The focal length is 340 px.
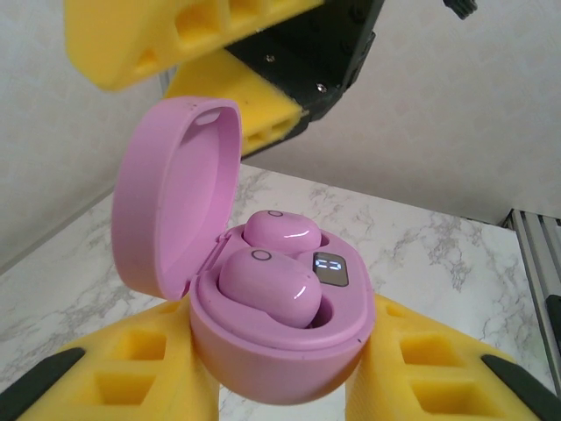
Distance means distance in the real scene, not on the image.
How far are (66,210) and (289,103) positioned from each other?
59.2 cm

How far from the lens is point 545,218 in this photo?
628mm

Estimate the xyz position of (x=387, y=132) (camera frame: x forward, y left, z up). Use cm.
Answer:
(65.8, -20.9, 15.0)

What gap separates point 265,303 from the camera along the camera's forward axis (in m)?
0.065

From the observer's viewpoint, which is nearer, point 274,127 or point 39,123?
point 274,127

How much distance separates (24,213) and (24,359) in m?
0.237

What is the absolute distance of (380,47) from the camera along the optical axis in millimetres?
576

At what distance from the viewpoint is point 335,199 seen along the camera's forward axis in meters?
0.650

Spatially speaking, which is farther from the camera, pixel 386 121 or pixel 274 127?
pixel 386 121

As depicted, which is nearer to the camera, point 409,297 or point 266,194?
point 409,297

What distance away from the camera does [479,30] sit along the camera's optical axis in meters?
0.514

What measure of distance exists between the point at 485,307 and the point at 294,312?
19.79 inches

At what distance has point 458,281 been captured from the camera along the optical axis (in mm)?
502

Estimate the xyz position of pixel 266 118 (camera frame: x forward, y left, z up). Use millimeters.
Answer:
(135, 4, 36)

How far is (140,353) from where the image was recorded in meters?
0.072

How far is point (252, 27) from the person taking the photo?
0.278ft

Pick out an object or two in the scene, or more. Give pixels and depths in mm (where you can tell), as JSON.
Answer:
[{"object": "purple charging case", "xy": [289, 338], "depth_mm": 60}, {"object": "small lit display", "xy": [329, 267]}]

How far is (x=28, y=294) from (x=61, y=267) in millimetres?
52
